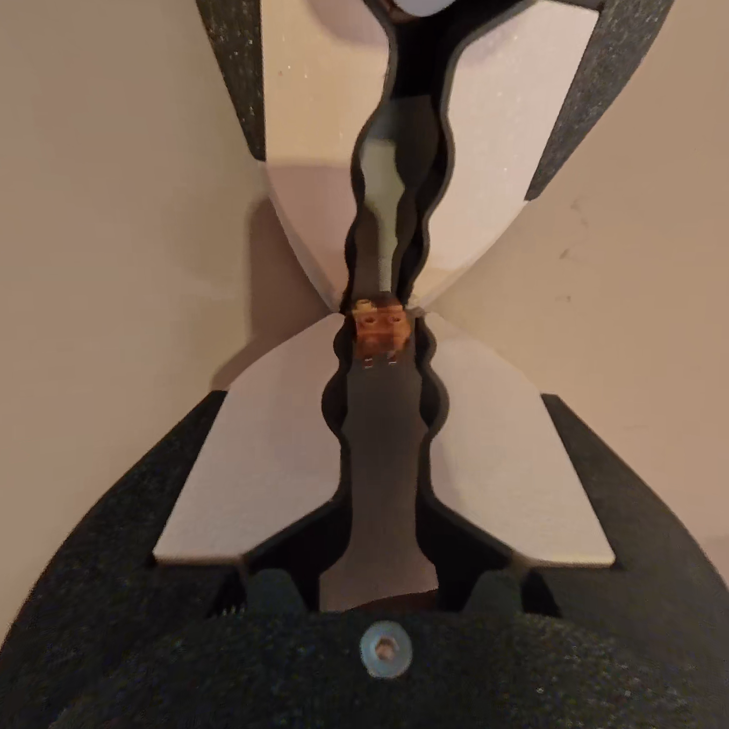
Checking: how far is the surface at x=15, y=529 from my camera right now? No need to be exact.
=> 0.16 metres
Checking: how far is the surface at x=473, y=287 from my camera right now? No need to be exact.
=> 0.16 metres
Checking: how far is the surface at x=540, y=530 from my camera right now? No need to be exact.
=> 0.07 metres
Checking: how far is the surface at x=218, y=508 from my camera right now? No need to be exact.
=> 0.07 metres
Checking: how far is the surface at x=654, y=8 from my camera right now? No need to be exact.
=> 0.08 metres
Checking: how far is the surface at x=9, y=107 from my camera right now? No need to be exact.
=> 0.16 metres
